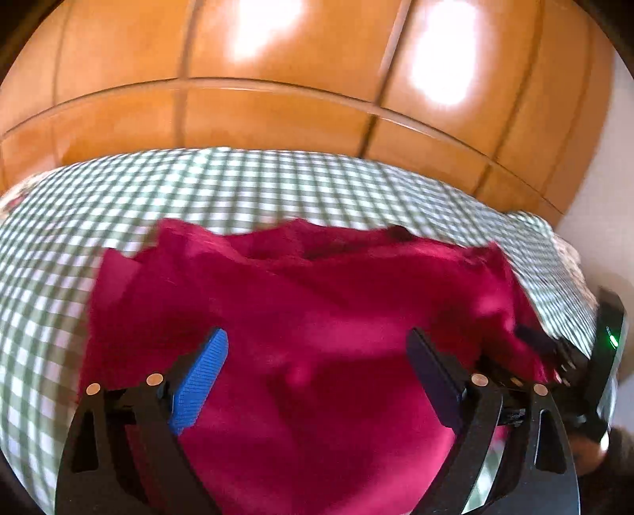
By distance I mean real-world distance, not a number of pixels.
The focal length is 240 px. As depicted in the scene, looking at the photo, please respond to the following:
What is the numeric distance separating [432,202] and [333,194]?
0.220 meters

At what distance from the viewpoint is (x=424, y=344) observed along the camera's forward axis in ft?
0.293

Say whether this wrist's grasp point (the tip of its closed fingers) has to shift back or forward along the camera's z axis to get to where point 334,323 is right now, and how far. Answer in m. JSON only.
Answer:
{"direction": "forward", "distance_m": 0.031}

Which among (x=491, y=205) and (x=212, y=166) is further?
(x=491, y=205)

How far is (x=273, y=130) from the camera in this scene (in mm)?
437

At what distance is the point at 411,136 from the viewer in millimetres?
470

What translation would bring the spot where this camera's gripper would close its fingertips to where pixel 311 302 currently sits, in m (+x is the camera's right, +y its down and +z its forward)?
(-0.004, -0.009, 0.037)

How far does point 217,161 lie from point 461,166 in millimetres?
583

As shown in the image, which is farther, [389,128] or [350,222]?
[389,128]

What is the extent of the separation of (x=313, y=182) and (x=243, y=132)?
205 mm

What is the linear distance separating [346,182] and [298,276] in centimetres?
27.0

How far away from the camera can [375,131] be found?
45.9 centimetres

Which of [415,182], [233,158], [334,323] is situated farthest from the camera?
[415,182]

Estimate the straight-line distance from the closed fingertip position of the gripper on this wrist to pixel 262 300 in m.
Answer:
0.049

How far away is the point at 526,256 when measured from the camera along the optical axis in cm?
43.0

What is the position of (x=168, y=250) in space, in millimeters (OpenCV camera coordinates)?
(-118, -10, 168)

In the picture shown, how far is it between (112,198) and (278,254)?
26.2cm

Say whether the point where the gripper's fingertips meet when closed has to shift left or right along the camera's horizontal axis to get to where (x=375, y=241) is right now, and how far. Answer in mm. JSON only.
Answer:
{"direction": "right", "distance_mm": 68}

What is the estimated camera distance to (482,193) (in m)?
0.596

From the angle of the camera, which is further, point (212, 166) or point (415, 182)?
point (415, 182)

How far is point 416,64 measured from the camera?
13.67 inches

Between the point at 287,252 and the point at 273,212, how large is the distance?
0.305ft

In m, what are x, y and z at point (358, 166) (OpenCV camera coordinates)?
(0.081, -0.194, 0.454)

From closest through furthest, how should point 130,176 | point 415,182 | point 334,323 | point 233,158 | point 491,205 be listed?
point 334,323, point 130,176, point 233,158, point 415,182, point 491,205

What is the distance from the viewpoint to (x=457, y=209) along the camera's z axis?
1.491 feet

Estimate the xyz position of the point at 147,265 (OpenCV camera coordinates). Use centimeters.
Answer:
(-13.4, 0.1, 16.0)

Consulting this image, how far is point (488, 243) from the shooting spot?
39.9 centimetres
